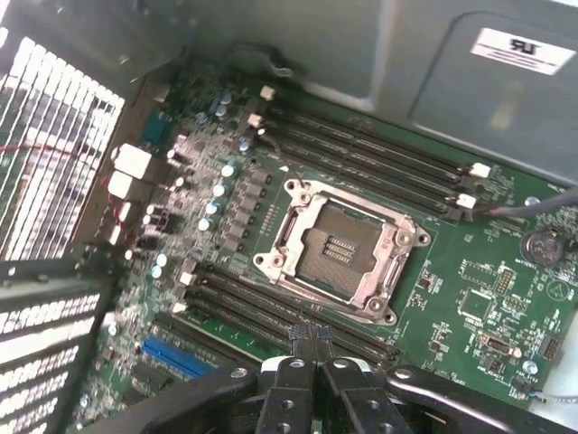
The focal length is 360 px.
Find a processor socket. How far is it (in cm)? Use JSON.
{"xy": [341, 248], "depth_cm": 23.7}
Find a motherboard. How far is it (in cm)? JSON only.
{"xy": [300, 208], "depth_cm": 24.3}
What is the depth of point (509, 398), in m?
0.22
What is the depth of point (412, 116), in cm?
21.8
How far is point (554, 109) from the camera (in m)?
0.15
